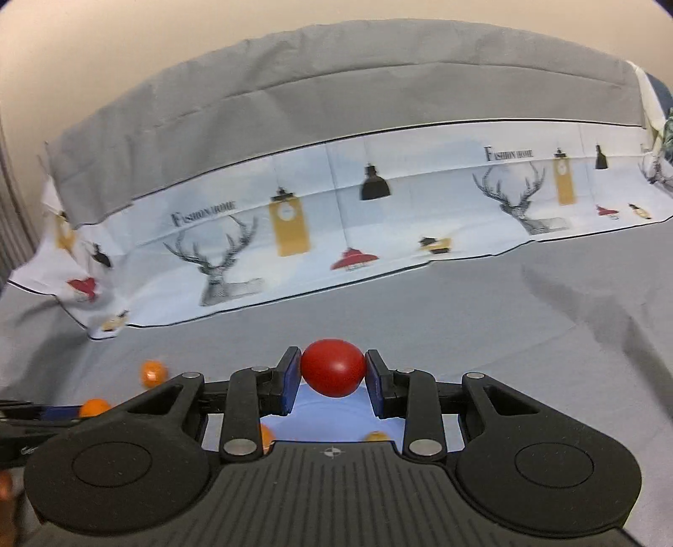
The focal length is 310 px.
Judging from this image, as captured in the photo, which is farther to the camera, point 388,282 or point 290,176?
point 290,176

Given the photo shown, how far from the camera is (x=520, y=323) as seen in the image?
13.50 inches

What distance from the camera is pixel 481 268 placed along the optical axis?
444 mm

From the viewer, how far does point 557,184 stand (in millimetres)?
551

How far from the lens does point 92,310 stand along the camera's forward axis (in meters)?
0.473

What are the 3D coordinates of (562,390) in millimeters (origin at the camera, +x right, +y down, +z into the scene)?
(242, 115, 254)

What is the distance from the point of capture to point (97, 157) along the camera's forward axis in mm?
486

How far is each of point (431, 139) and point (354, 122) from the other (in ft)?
0.483

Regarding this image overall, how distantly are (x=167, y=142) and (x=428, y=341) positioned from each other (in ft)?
1.836

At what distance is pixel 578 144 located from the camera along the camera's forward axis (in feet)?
1.723

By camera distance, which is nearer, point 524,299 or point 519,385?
point 519,385

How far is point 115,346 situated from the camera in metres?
0.430

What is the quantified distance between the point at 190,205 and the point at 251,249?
0.149 m

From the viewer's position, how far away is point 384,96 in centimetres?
49.8

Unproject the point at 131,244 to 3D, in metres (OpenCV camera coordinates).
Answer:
(-0.418, -0.077, 0.546)

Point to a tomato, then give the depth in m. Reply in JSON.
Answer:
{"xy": [332, 368], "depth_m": 0.129}

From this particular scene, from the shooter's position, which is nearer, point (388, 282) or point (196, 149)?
point (388, 282)

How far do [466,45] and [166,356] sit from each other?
789 millimetres
